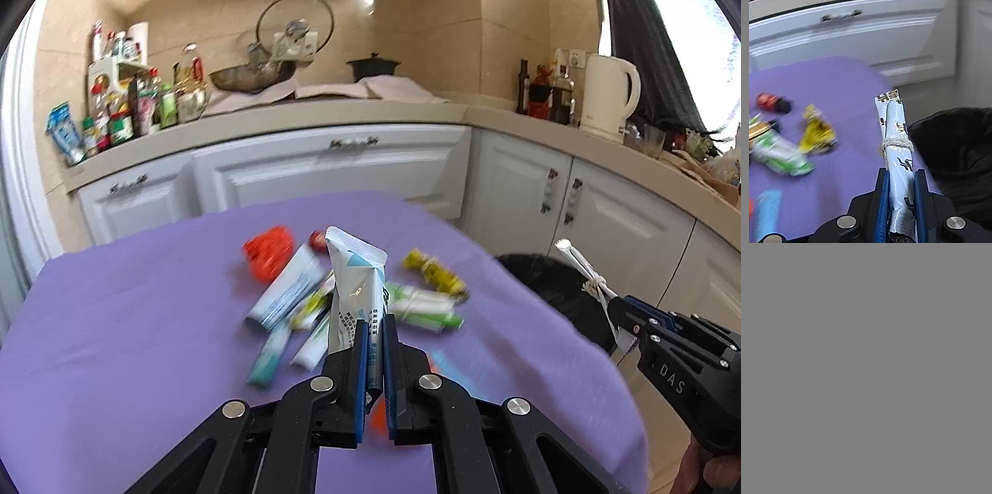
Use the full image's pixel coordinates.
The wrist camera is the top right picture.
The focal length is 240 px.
the bin @ column 991, row 166 depth estimate:
16.5 inches.
relative depth the purple cloth @ column 832, row 84 wrt the point at column 806, row 231:
9.1 inches.
farther one between the tied rolled wrapper @ column 896, row 139 and the point at column 916, row 106:
The point at column 916, row 106.
the point at column 981, row 55 distance from viewpoint:
27.5 inches.
lens-to-point at column 854, row 97 distance:
14.2 inches.
camera-nearest of the point at column 948, row 140 and the point at column 765, row 36:
The point at column 948, row 140.
